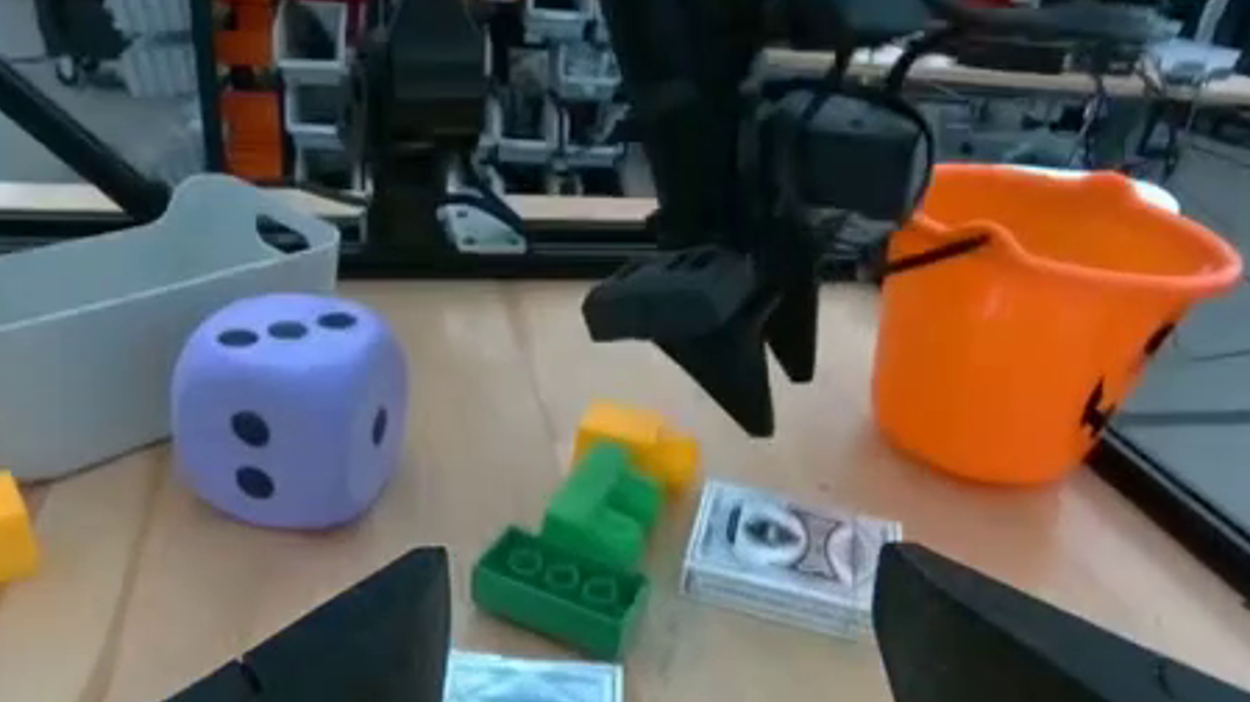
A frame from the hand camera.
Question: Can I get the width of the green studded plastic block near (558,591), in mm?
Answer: 35 mm

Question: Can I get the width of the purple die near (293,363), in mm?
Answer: 98 mm

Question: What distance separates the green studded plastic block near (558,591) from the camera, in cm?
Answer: 34.8 cm

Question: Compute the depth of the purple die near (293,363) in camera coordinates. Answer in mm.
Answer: 358 mm

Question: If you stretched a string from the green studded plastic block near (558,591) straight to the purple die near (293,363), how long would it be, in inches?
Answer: 5.4 in

